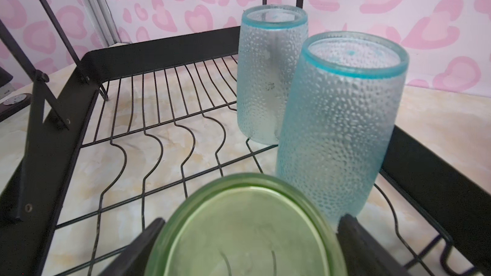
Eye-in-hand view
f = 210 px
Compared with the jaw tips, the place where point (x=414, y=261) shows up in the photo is lower.
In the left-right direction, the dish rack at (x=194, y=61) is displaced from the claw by 10.1 cm to the left.
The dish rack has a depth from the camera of 38.5 cm.
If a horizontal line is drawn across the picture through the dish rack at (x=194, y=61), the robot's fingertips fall below it.
